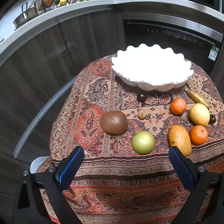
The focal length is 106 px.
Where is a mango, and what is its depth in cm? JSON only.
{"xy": [179, 139], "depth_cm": 19.6}
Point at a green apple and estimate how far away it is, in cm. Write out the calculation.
Pixel: (143, 142)
Edges: (131, 142), (155, 142)
Apparent span = 155 - 131 = 24 px
Real span ≈ 4.7 cm
Distance from the camera = focal length * real span / apparent span = 106 * 4.7 / 24 = 20.8 cm
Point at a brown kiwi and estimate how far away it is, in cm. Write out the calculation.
Pixel: (113, 122)
Edges: (99, 122), (127, 122)
Apparent span = 127 - 99 = 28 px
Real span ≈ 6.0 cm
Distance from the camera = focal length * real span / apparent span = 106 * 6.0 / 28 = 22.7 cm
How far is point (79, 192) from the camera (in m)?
0.173
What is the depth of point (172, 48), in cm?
48.0
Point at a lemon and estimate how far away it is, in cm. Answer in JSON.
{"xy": [199, 114], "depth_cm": 21.5}
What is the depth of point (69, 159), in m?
0.080
